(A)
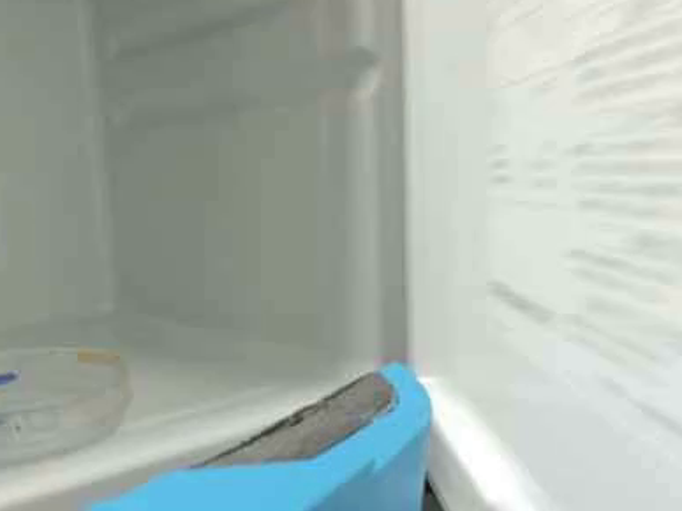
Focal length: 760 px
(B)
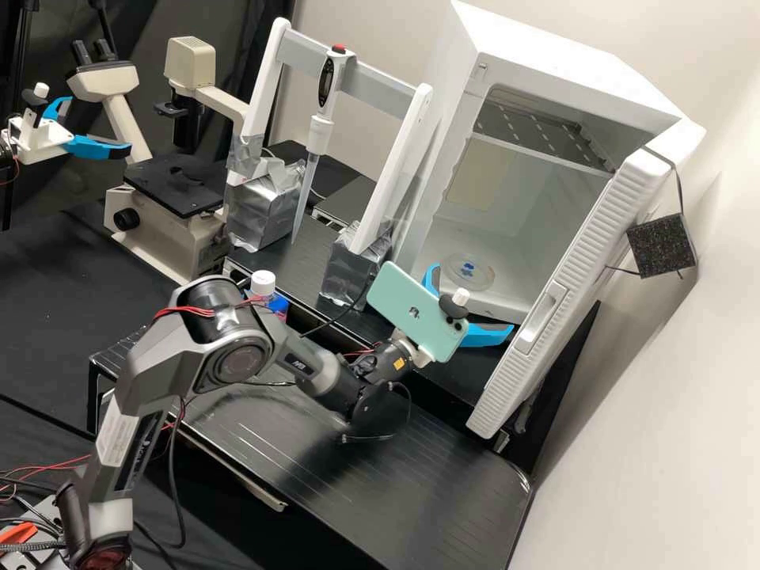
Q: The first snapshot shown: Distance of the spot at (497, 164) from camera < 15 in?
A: Yes.
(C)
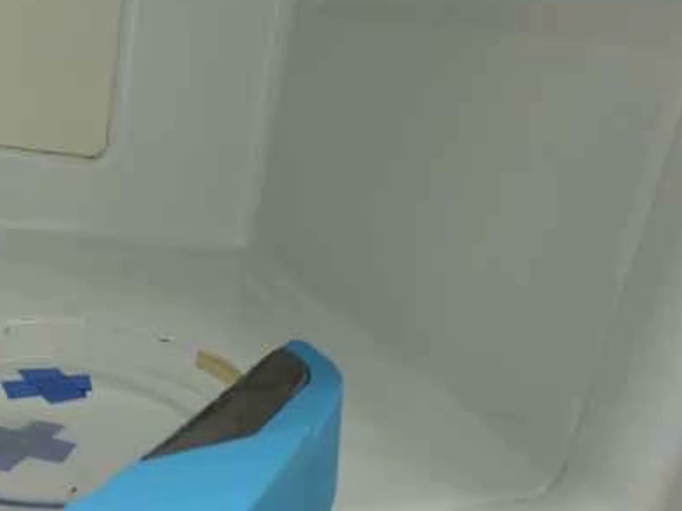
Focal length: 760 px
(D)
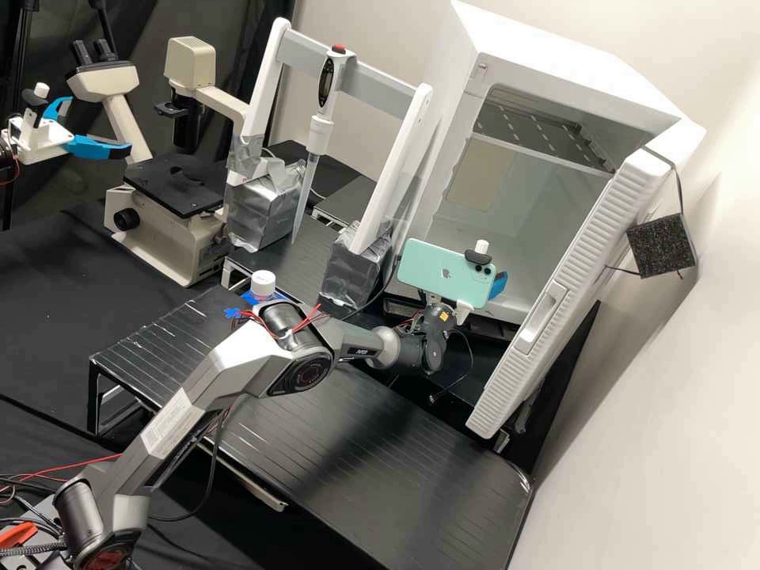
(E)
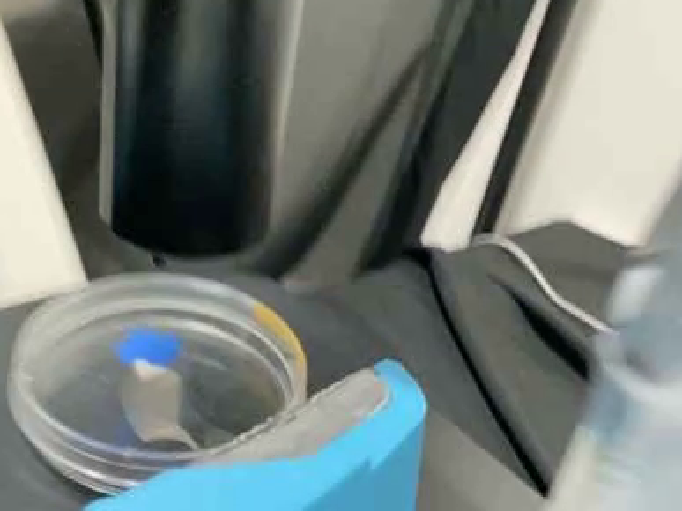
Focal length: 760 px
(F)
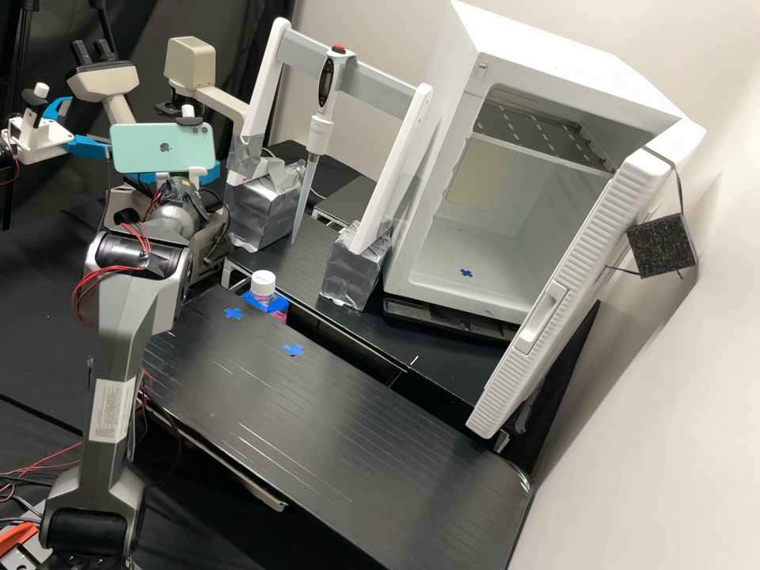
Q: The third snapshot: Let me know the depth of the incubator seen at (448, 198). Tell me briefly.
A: Close to 11.0 in.
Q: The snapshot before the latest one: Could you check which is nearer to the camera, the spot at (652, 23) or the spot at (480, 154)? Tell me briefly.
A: The spot at (652, 23).
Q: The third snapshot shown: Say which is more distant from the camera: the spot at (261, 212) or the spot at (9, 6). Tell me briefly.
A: Farther: the spot at (261, 212)
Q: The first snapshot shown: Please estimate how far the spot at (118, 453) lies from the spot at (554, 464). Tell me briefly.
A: Roughly 6.4 in.
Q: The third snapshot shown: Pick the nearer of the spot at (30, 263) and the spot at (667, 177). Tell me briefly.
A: The spot at (667, 177) is closer.
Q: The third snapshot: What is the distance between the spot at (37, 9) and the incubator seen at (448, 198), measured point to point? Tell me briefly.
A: approx 8.1 in
